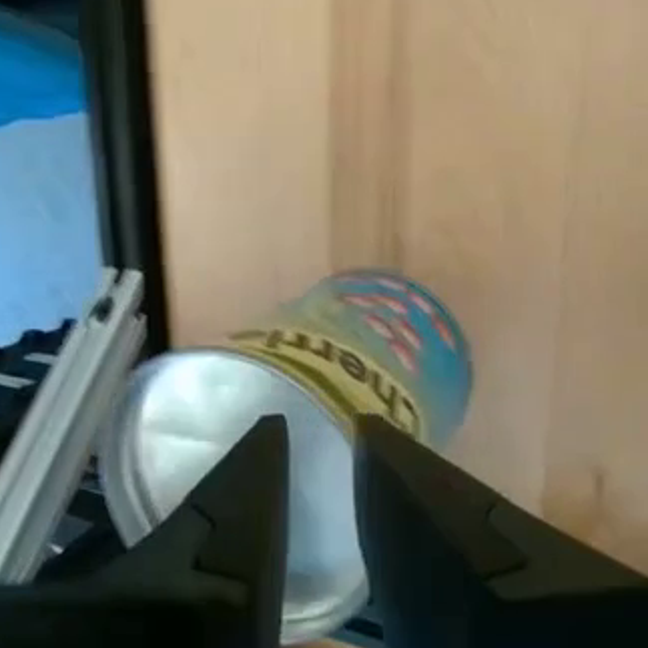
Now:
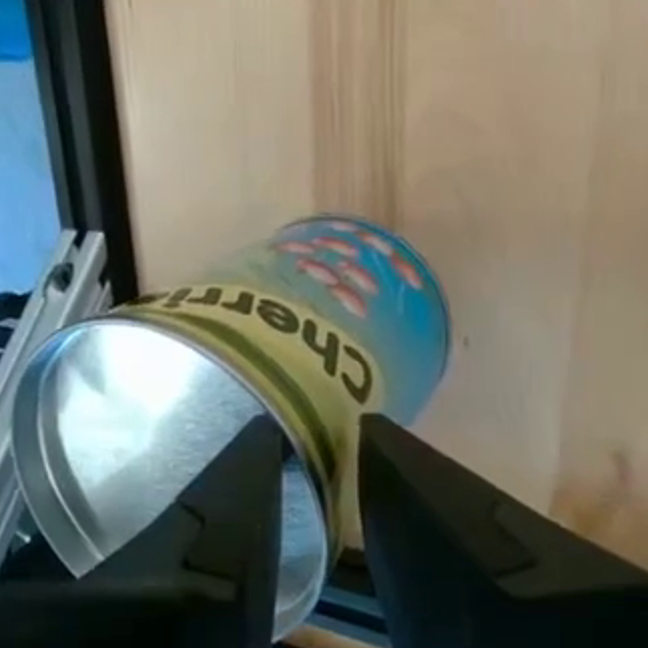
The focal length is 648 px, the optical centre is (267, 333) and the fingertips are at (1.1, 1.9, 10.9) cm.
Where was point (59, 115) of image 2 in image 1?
[107, 167]
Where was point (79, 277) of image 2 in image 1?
[118, 311]
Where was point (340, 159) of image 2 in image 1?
[352, 222]
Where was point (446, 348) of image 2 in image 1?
[467, 397]
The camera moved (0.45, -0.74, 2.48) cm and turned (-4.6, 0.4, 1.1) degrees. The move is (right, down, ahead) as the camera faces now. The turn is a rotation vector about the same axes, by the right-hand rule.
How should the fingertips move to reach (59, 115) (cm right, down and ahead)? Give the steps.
Match in image 1: (107, 167)
Lens distortion: small
Without the rotation = (107, 167) rotated by (4.6, -0.4, -1.1) degrees = (95, 113)
Disparity in x = 95 - 59 = 36 px
Pixels from centre = 95 - 267 = -172 px
Depth = (focal length * move right - pixels from centre * move ahead) / disparity = (648 * 0.45 - (-172) * 2.48) / 36 = (291.6 - (-426.56)) / 36 = 718.16 / 36 = 19.9 cm
Right of the camera = (x - centre x) * depth / focal length = (59 - 267) * 19.9 / 648 = -6.4 cm
Down from the camera = (y - centre y) * depth / focal length = (115 - 333) * 19.9 / 648 = -6.7 cm
Offset = (right, down, depth) - fingertips = (-6.4, -6.7, 19.9) - (1.1, 1.9, 10.9) = (-7.5, -8.6, 9.0) cm
Between the fingers? no
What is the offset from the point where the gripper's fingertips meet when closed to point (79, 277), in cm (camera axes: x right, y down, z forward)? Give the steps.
Match in image 1: (118, 311)
Lens distortion: small
Without the rotation = (118, 311) rotated by (4.6, -0.4, -1.1) degrees = (111, 262)
Disparity in x = 111 - 79 = 32 px
Pixels from centre = 111 - 267 = -156 px
Depth = (focal length * move right - pixels from centre * move ahead) / disparity = (648 * 0.45 - (-156) * 2.48) / 32 = (291.6 - (-386.88)) / 32 = 678.48 / 32 = 21.2 cm
Right of the camera = (x - centre x) * depth / focal length = (79 - 267) * 21.2 / 648 = -6.2 cm
Down from the camera = (y - centre y) * depth / focal length = (277 - 333) * 21.2 / 648 = -1.8 cm
Offset = (right, down, depth) - fingertips = (-6.2, -1.8, 21.2) - (1.1, 1.9, 10.9) = (-7.3, -3.7, 10.3) cm
Between the fingers? no
